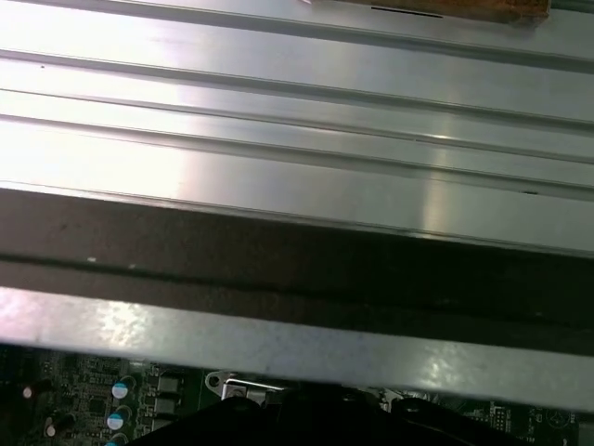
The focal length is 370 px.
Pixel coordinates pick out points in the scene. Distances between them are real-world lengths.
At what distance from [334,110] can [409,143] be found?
50 mm

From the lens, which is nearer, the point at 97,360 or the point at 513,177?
the point at 97,360

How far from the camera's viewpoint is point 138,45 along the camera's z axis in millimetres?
223

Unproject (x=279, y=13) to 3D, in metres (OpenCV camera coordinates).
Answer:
(-0.009, -0.131, 0.225)

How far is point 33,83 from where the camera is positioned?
0.22m

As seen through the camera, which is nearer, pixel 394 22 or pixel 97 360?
pixel 97 360

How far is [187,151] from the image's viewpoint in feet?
0.73

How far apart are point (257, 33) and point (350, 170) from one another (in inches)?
3.98

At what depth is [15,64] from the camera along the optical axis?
0.730 ft

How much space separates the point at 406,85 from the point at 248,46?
0.10m

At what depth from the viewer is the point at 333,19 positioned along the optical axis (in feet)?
0.74

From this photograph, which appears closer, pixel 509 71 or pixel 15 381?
pixel 15 381

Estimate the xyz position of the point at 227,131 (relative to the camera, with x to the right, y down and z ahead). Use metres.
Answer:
(-0.041, -0.058, 0.223)

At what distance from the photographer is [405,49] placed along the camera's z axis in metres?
0.23

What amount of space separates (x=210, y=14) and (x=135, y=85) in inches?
2.51

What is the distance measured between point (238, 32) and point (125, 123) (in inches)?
3.48

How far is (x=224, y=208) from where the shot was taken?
0.729ft

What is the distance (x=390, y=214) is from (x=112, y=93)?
18.3 centimetres

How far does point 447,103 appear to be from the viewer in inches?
8.76

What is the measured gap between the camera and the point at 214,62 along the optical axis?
0.22 m

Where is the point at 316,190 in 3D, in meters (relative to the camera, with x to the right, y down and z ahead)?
(0.013, -0.021, 0.221)
